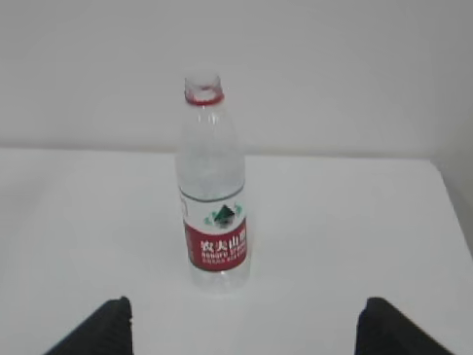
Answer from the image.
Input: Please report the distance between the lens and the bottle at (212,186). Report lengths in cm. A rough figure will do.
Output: Approximately 42 centimeters.
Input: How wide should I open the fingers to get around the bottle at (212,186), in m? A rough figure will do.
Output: Roughly 0.06 meters.
